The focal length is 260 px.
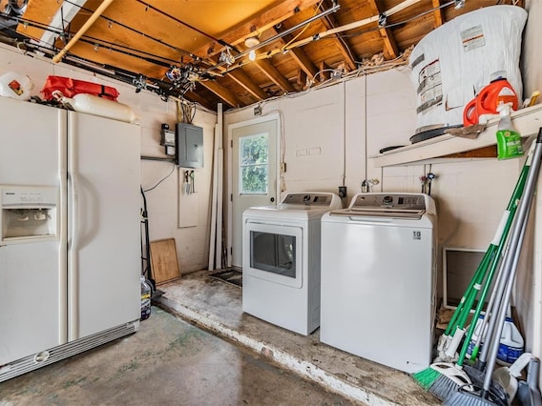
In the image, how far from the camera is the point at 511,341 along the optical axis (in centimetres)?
162

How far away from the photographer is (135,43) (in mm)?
2552

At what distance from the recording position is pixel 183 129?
3.46 metres

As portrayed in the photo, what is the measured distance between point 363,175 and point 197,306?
2.17 meters

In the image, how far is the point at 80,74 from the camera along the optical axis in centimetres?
267

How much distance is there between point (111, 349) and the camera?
207cm

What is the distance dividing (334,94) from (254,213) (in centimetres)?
168

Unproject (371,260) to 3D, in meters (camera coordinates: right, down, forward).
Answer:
(0.68, 0.39, 1.81)

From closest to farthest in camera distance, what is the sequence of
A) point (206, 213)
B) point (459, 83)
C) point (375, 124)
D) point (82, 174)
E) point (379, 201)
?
point (459, 83) → point (82, 174) → point (379, 201) → point (375, 124) → point (206, 213)

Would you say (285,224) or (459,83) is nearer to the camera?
(459,83)

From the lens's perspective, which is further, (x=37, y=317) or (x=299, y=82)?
(x=299, y=82)

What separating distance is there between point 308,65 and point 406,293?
8.04ft

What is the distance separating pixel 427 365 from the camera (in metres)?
1.65

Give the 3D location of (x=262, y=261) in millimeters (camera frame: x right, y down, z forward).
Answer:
(-76, 533, 2393)

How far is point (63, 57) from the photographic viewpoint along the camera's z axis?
2.50 m

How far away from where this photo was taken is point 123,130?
214 cm

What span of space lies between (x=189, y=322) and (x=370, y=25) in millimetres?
3172

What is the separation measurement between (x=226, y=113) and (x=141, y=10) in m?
1.94

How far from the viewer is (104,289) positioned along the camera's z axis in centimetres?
204

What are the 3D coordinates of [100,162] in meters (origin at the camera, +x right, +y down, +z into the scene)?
(-1.32, -0.31, 2.01)

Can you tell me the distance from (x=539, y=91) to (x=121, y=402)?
2853mm

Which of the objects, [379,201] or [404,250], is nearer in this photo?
[404,250]

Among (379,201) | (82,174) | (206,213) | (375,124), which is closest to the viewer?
(82,174)
